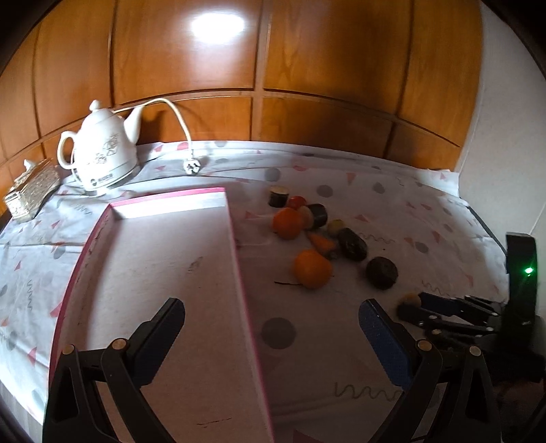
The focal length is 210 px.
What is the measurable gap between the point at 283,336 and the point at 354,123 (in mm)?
533

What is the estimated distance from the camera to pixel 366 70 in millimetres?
360

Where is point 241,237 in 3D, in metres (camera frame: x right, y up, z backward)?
(-0.037, 0.000, -0.259)

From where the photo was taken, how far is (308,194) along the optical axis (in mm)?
362

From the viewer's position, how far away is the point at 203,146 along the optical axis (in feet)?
1.45

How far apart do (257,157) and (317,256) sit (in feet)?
1.06

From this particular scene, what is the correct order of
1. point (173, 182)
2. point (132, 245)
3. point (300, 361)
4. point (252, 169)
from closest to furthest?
point (300, 361)
point (132, 245)
point (173, 182)
point (252, 169)

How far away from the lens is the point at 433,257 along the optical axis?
272 mm

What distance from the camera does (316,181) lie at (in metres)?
0.38

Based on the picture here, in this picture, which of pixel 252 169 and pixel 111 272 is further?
pixel 252 169

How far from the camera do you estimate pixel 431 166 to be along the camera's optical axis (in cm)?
55.1

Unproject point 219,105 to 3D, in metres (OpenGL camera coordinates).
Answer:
(-0.121, 0.312, -0.415)

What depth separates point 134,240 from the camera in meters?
0.23

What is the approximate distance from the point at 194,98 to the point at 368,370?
1.893 ft

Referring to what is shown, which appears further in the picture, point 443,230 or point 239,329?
point 443,230

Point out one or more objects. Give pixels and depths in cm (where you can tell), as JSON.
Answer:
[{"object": "patterned box", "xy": [31, 190]}, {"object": "white kettle", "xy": [102, 153], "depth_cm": 28.2}, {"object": "pink-edged tray", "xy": [193, 250], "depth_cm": 23.1}]

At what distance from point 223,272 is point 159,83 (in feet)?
1.56

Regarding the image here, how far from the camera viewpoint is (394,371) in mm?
60
